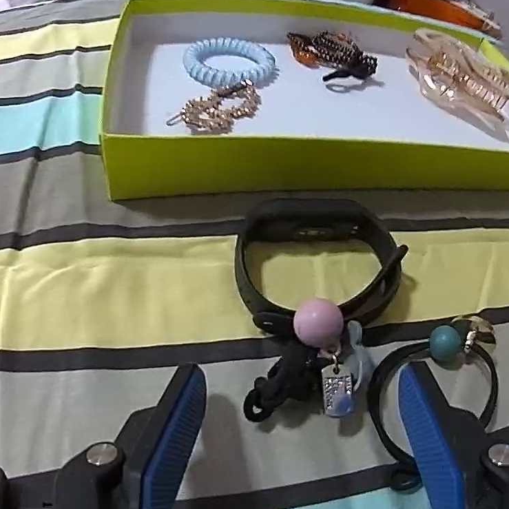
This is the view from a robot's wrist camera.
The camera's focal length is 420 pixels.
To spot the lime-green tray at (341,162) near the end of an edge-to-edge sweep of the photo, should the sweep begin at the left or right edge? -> left
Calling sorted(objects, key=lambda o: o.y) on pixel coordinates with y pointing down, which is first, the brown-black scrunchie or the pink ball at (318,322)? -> the brown-black scrunchie
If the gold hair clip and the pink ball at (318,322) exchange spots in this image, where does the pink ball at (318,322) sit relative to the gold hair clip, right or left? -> left
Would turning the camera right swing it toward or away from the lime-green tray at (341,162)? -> toward
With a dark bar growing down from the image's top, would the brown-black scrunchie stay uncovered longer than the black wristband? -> no
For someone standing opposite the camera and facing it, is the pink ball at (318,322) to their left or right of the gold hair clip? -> left
